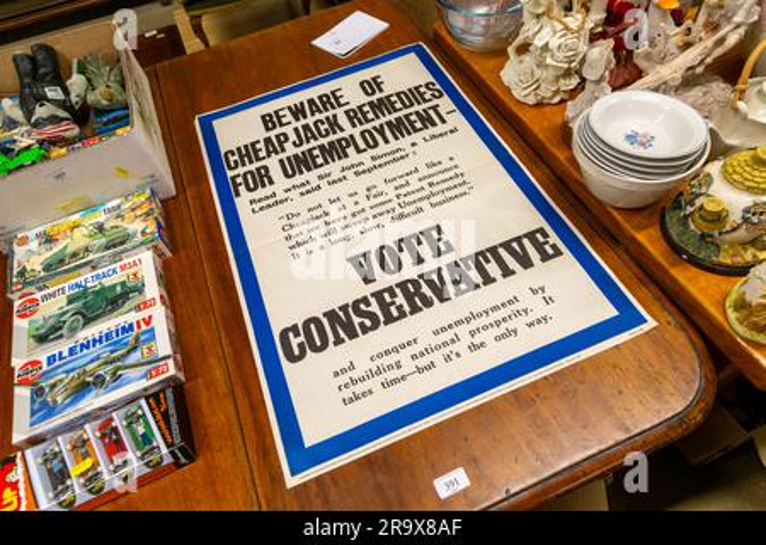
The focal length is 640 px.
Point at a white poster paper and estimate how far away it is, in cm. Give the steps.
Position in the image: (395, 259)
Edges: (242, 103), (518, 385)
Span in pixels = √((518 − 242)² + (385 − 103)²) = 395 px
Physical span ≈ 64.0 cm
Depth = focal length × physical span ÷ span in pixels = 640 × 64.0 ÷ 395 = 103.7 cm
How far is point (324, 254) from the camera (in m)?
1.071
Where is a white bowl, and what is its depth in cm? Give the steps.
Position in the image: (628, 184)
Edges: (583, 176), (693, 176)
Span in pixels = 693 − 583 = 110 px
Physical span ≈ 16.4 cm
Depth = focal length × physical span ÷ span in pixels = 640 × 16.4 ÷ 110 = 95.4 cm
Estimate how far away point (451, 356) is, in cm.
93.8
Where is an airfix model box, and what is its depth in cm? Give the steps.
Position in the image: (92, 375)
Edges: (14, 416), (174, 334)
Span in pixels = √((174 − 14)² + (416 − 334)²) = 180 px
Physical span ≈ 26.5 cm
Depth = focal length × physical span ÷ span in pixels = 640 × 26.5 ÷ 180 = 94.2 cm
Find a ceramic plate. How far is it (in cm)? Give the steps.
Position in the image: (649, 125)
Edges: (591, 113), (707, 137)
Span in pixels = √((707 − 591)² + (137 − 113)²) = 118 px
Physical span ≈ 17.6 cm
Depth = focal length × physical span ÷ span in pixels = 640 × 17.6 ÷ 118 = 95.5 cm
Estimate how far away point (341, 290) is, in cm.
102.6
